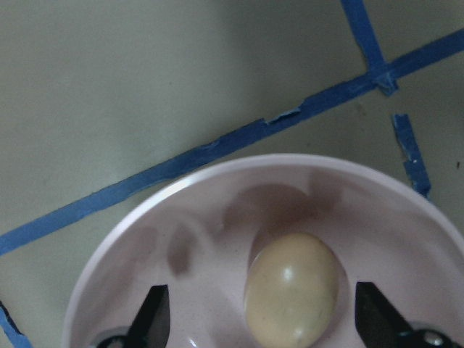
> right of the claw: the egg at x=292, y=289?
Yep.
